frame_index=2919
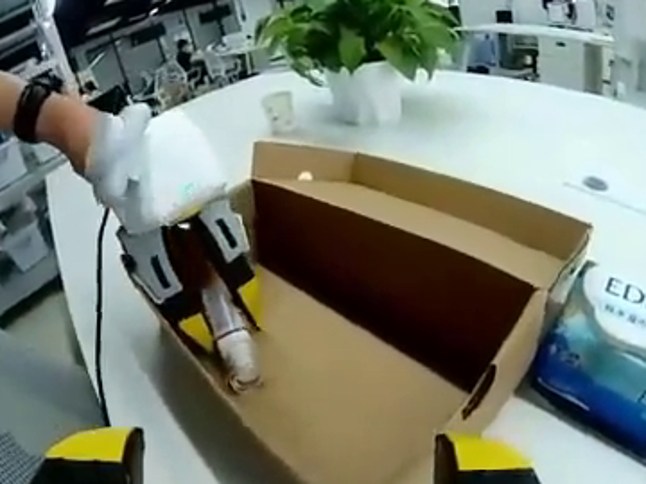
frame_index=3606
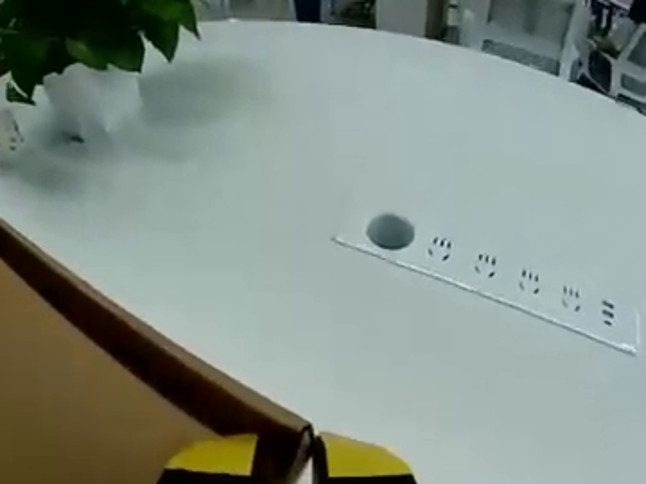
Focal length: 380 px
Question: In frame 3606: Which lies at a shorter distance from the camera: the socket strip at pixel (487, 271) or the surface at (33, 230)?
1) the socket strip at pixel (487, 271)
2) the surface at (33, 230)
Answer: 1

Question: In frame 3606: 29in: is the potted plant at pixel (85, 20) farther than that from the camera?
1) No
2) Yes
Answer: 1

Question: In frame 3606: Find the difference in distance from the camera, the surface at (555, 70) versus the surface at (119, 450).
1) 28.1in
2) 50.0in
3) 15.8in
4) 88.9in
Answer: 2

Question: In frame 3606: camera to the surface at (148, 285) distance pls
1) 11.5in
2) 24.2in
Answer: 1

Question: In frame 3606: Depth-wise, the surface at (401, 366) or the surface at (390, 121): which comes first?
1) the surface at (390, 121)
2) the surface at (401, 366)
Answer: 2

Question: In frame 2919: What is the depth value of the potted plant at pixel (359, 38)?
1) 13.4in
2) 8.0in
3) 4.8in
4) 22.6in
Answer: 4

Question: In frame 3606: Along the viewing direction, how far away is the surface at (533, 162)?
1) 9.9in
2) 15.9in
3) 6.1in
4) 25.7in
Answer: 2

